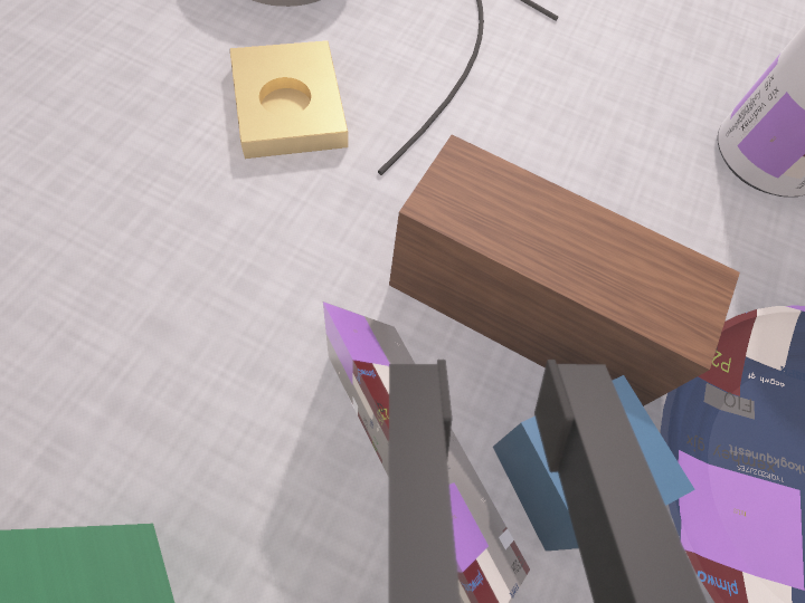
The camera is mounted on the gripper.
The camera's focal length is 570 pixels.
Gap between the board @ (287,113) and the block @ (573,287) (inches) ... 2.5 inches
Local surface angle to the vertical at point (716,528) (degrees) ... 67 deg
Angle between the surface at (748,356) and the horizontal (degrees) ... 24 deg
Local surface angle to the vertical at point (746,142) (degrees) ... 0 deg
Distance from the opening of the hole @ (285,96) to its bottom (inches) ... 0.3 inches
